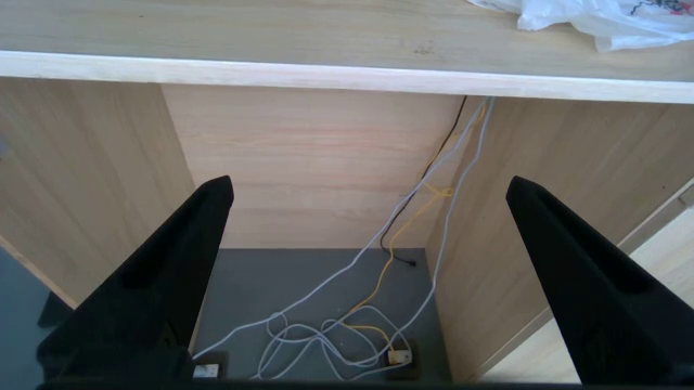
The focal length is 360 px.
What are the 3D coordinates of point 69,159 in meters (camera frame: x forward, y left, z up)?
(0.513, 0.394, 0.063)

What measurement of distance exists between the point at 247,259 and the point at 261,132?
527mm

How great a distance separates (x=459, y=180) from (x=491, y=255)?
250 millimetres

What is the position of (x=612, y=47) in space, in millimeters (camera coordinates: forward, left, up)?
(270, -195, 116)

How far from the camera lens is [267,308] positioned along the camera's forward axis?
45.89 inches

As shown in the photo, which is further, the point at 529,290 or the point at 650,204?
the point at 529,290

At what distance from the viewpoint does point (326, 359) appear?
108.7 cm

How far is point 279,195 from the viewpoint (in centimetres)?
109.2

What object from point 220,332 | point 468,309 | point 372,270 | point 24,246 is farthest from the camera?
point 372,270

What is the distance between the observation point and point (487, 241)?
0.879 meters

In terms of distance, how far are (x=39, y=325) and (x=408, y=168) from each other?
3.827 feet

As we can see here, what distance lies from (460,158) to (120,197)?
79.6cm

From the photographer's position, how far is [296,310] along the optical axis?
1.168 m

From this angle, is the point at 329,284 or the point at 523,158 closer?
the point at 523,158

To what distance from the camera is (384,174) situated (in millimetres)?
1044

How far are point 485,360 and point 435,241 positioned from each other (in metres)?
0.415

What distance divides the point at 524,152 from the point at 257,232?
845mm

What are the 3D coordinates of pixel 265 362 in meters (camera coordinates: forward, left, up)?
(1.072, 0.245, -0.466)

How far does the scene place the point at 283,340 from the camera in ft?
3.635

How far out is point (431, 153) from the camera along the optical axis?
0.991 metres

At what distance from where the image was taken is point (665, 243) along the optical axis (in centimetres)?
48.1

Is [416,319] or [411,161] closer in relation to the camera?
[411,161]

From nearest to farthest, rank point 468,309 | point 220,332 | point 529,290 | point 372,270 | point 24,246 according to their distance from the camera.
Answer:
point 24,246 < point 529,290 < point 468,309 < point 220,332 < point 372,270
